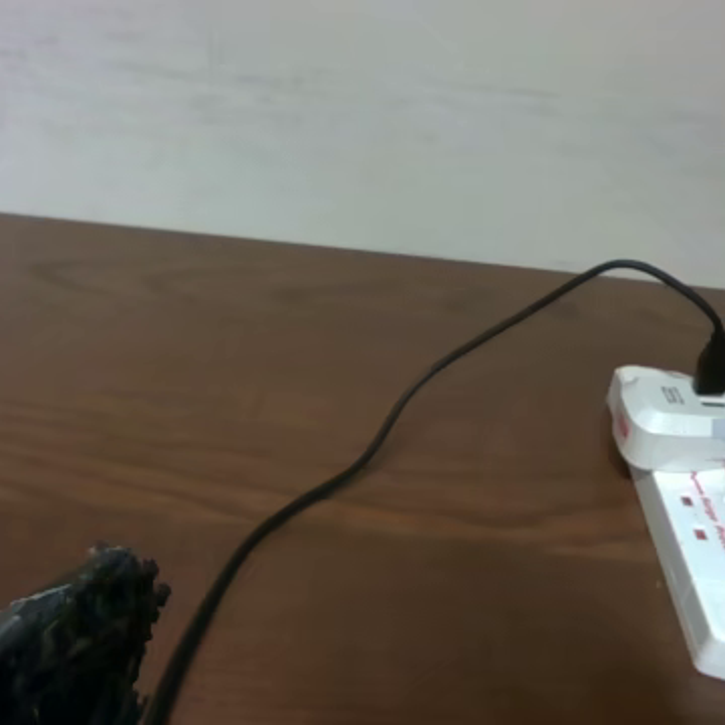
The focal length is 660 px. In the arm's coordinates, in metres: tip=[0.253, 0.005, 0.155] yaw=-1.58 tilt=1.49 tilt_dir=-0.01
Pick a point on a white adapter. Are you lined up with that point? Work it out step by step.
White adapter: pixel (685, 433)
Going straight down, the gripper lands: below the picture
Gap right in the picture ≈ 0.127 m
Gap up in the picture ≈ 0.210 m
Picture right, in the arm's axes = (cos(yaw), sin(yaw)) = (cos(-1.58), sin(-1.58)) = (-0.009, -1.000)
Picture up, in the arm's axes = (-sin(yaw), cos(yaw)) = (1.000, -0.009)
Move = gap right × picture right + gap up × picture up = 0.127 × (-0.009, -1.000) + 0.210 × (1.000, -0.009) = (0.209, -0.129) m
Goal = tip + move = (0.253, 0.005) + (0.209, -0.129) = (0.462, -0.124) m
Length of the move = √(0.209² + (-0.129)²) = 0.246 m
Lined up (within 0.02 m)? 0.246 ≥ 0.02, so no
